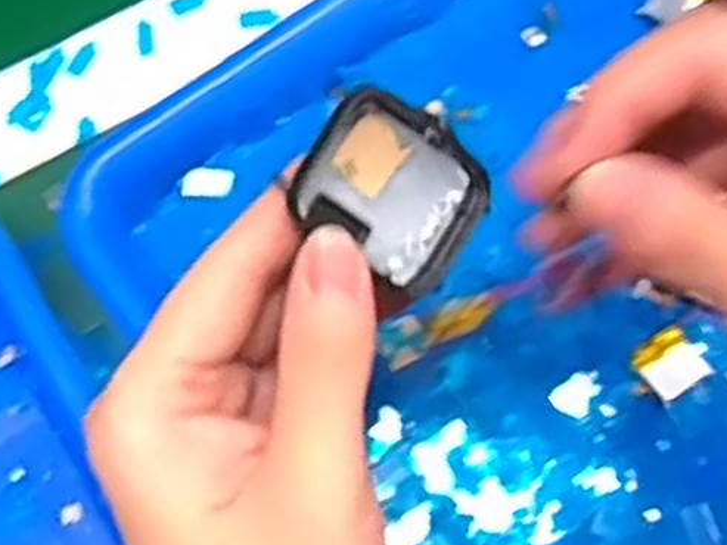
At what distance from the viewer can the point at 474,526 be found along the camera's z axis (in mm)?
354

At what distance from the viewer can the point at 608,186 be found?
0.248m

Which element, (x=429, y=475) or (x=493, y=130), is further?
(x=493, y=130)

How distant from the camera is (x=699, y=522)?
1.152 feet

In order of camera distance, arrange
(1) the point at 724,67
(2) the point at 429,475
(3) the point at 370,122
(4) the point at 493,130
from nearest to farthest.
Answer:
(1) the point at 724,67 → (3) the point at 370,122 → (2) the point at 429,475 → (4) the point at 493,130

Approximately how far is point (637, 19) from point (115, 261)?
0.204m

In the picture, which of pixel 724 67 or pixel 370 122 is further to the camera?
pixel 370 122

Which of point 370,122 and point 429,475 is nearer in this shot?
point 370,122

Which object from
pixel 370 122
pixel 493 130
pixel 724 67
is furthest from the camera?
pixel 493 130

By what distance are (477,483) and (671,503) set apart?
63 mm

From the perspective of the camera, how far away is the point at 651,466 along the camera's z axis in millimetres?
358

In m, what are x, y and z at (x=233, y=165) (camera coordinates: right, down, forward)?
(-0.045, -0.037, 0.400)

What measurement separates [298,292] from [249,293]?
1.3 centimetres

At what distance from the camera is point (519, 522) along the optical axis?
0.354 meters

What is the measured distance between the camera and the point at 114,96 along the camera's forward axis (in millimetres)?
420

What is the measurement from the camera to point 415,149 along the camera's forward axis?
10.46 inches

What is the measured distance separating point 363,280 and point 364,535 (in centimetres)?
5.6

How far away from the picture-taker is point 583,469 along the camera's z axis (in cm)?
35.8

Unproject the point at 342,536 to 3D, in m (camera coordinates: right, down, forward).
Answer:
(-0.004, 0.057, 0.239)

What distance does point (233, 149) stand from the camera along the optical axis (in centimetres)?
40.0

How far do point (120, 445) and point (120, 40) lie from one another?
22.3 centimetres

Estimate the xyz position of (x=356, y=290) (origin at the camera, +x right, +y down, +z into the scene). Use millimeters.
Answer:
(-1, 4, 249)

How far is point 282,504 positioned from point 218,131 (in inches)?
7.54
